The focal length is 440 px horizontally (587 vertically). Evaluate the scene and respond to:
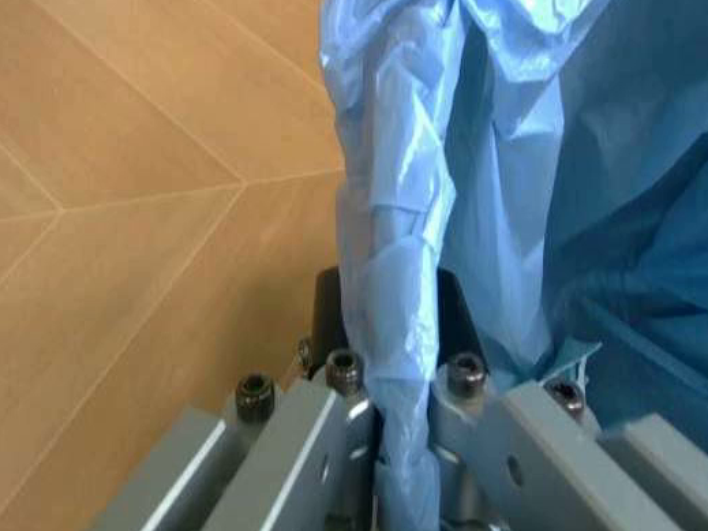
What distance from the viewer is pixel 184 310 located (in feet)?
1.464

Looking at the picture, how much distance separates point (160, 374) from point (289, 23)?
38.0 cm

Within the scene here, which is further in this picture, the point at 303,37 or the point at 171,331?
the point at 303,37

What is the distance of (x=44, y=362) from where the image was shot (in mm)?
417

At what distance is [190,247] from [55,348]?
0.147 metres

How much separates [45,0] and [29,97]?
0.127m

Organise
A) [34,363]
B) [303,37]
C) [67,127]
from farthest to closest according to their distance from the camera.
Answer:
[303,37]
[67,127]
[34,363]

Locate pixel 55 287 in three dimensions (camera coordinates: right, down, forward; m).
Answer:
(-0.308, 0.017, 0.443)

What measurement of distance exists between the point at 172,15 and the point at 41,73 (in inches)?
6.66

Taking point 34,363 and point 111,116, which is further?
point 111,116

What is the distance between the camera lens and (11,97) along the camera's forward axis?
51.7cm

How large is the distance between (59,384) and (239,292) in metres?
0.180

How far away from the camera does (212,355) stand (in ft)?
1.420

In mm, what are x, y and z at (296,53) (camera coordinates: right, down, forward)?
(-76, -208, 575)

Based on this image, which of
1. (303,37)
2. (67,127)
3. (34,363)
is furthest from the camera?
(303,37)

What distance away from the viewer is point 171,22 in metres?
0.577

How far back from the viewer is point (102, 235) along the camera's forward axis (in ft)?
1.529

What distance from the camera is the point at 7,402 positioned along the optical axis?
1.321 ft

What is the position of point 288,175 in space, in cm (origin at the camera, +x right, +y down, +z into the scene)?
(-7.7, -7.8, 51.0)

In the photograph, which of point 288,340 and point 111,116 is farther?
point 111,116

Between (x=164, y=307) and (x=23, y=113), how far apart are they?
271 millimetres

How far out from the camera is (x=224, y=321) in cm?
44.5

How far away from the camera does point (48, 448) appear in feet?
1.288
